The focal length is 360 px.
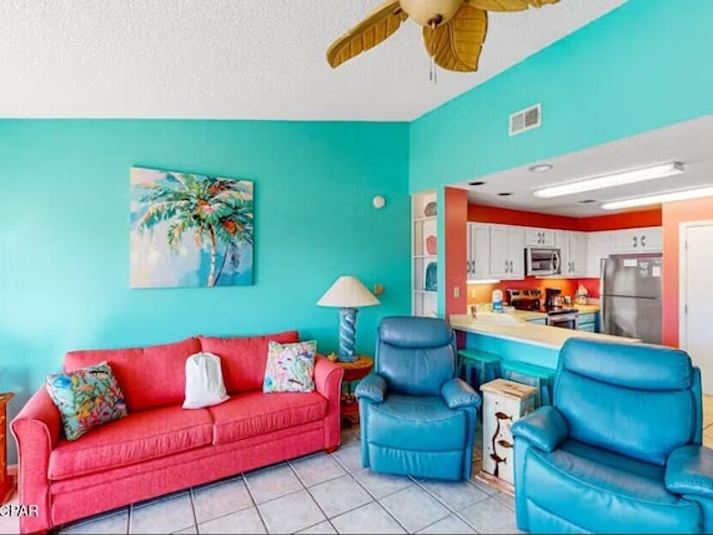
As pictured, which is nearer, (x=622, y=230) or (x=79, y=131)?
(x=79, y=131)

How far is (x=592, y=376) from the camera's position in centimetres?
212

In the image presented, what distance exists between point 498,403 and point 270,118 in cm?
279

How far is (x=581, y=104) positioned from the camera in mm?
2191

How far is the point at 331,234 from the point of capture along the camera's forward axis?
3333 millimetres

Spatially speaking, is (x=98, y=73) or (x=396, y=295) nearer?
(x=98, y=73)

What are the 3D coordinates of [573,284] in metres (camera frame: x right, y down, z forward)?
(3.38, 0.26, 5.73)

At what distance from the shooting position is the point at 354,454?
103 inches

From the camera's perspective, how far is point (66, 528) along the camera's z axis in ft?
5.94

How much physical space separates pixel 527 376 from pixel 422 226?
1727mm

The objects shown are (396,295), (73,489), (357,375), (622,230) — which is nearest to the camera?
(73,489)

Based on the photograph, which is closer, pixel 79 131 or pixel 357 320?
pixel 79 131

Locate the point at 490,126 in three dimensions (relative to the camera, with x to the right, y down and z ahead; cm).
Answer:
(100, -105, 274)

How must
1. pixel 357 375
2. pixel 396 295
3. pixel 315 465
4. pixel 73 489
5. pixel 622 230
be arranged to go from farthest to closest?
pixel 622 230 → pixel 396 295 → pixel 357 375 → pixel 315 465 → pixel 73 489

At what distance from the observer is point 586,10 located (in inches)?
78.3

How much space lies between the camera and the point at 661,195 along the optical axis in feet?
11.8

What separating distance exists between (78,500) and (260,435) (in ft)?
3.12

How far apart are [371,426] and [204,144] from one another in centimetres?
249

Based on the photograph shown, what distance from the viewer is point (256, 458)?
2300 millimetres

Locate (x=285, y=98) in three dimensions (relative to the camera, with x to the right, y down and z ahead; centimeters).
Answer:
(-54, -127, 269)

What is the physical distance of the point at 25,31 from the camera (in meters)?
1.72

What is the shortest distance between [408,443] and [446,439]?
227 millimetres

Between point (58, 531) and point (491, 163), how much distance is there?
342 centimetres
